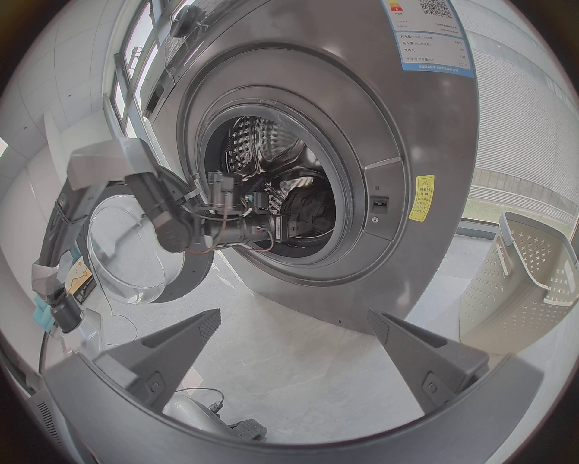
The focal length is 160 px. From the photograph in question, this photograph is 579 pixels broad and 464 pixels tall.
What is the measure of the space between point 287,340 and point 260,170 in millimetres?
637

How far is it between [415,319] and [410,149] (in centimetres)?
55.7

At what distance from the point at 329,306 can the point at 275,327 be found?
0.835 feet

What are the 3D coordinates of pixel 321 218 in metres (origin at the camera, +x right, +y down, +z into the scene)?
(0.076, -0.032, 0.370)

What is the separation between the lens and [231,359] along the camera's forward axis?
45.0 centimetres

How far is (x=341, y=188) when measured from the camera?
0.585ft

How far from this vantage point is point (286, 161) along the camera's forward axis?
0.509 metres

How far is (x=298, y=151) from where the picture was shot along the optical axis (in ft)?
1.502

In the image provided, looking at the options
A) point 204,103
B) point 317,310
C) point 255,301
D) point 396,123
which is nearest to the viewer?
point 396,123

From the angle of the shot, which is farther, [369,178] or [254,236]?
[254,236]

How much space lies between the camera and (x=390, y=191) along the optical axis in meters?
0.151

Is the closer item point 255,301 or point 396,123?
point 396,123

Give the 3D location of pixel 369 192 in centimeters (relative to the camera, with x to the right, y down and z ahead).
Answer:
(9.2, -4.6, 16.9)

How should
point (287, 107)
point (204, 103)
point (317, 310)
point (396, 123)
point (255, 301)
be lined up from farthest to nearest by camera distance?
1. point (255, 301)
2. point (317, 310)
3. point (204, 103)
4. point (287, 107)
5. point (396, 123)

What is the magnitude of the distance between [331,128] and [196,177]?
0.323 m

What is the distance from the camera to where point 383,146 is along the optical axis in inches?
4.97

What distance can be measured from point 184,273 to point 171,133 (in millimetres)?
367

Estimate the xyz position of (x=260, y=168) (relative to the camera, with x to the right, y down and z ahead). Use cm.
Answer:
(-11.5, -24.8, 58.3)

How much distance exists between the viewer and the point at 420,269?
0.181 metres

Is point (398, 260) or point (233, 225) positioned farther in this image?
point (233, 225)

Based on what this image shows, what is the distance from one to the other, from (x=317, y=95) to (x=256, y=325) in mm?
672

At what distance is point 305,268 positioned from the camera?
337 millimetres

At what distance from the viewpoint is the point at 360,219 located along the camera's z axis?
196 mm
